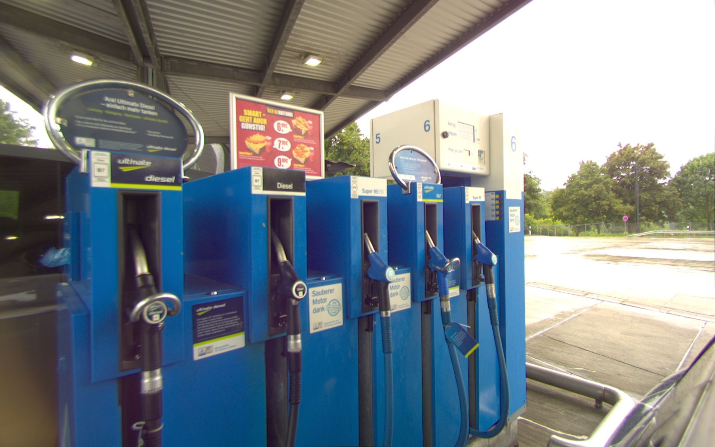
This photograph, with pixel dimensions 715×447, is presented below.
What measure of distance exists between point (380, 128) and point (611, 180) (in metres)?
57.6

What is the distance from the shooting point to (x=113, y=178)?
1642 mm

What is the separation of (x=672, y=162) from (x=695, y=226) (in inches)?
501

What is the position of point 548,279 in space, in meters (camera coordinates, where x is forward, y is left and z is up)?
(9.24, -4.89, -1.45)

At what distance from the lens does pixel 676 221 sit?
49925 mm

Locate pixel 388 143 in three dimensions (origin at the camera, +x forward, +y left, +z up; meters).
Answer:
(2.16, -0.21, 0.43)

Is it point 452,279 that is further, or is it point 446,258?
point 446,258

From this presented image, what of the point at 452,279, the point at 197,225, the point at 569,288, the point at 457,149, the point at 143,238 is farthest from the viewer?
the point at 452,279

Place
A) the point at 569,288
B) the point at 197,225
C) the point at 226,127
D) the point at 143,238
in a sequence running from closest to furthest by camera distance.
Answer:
the point at 226,127 < the point at 143,238 < the point at 197,225 < the point at 569,288

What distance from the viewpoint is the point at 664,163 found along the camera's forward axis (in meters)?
47.5

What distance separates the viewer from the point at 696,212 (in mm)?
48500

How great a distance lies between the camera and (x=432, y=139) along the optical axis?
1.88 m

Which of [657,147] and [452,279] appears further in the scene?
[657,147]

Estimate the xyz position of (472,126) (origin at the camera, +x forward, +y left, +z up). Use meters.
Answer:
(1.82, -0.59, 0.44)

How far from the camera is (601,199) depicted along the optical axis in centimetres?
5187

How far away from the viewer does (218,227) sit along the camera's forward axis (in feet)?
7.82

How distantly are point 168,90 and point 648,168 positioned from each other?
69992 millimetres

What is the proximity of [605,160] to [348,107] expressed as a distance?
59.1 meters

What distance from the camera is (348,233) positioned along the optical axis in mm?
2144

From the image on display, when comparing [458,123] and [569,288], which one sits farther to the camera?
[569,288]

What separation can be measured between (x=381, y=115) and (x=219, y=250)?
1.32m

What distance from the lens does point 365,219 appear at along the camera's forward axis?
1890 mm

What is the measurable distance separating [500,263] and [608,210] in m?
46.5
